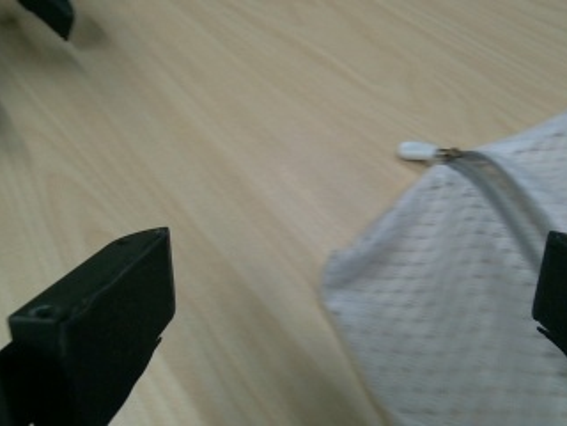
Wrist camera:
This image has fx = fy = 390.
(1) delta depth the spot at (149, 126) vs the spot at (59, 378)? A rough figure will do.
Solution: Approximately 148 millimetres.
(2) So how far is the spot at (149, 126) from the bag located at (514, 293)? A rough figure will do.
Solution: roughly 186 millimetres
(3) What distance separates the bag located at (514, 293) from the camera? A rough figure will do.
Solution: I'd estimate 136 millimetres.
